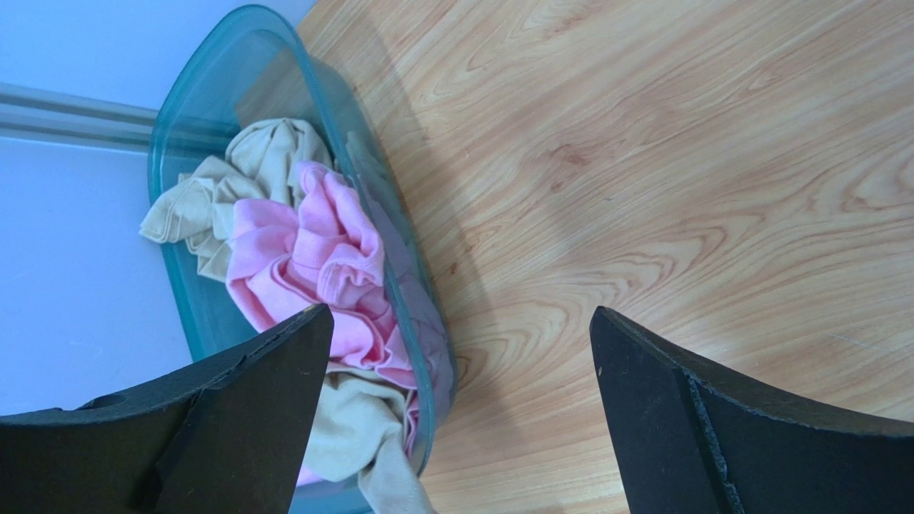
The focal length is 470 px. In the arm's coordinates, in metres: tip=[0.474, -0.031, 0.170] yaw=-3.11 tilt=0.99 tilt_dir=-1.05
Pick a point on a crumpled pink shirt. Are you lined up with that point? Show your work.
Crumpled pink shirt: pixel (316, 263)
Spot straight below the gripper: (613, 286)
Error right in the image ≈ -0.126 m
Error up in the image ≈ 0.012 m
Image right, in the arm's axes = (cos(yaw), sin(yaw)) = (cos(-3.11), sin(-3.11)) = (-1.000, -0.032)
Image up, in the arm's axes = (-sin(yaw), cos(yaw)) = (0.032, -1.000)
Move = error right * image right + error up * image up = -0.126 * (-1.000, -0.032) + 0.012 * (0.032, -1.000) = (0.126, -0.008) m
Target = tip + move = (0.474, -0.031) + (0.126, -0.008) = (0.600, -0.039) m
Distance to move = sqrt(0.126^2 + (-0.008)^2) = 0.126 m
Lined up (within 0.02 m)? 0.126 >= 0.02, so no
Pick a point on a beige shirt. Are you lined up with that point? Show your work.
Beige shirt: pixel (252, 160)
Spot straight below the gripper: (613, 286)
Error right in the image ≈ -0.311 m
Error up in the image ≈ 0.095 m
Image right, in the arm's axes = (cos(yaw), sin(yaw)) = (cos(-3.11), sin(-3.11)) = (-1.000, -0.032)
Image up, in the arm's axes = (-sin(yaw), cos(yaw)) = (0.032, -1.000)
Move = error right * image right + error up * image up = -0.311 * (-1.000, -0.032) + 0.095 * (0.032, -1.000) = (0.314, -0.085) m
Target = tip + move = (0.474, -0.031) + (0.314, -0.085) = (0.788, -0.116) m
Distance to move = sqrt(0.314^2 + (-0.085)^2) = 0.325 m
Lined up (within 0.02 m)? 0.325 >= 0.02, so no
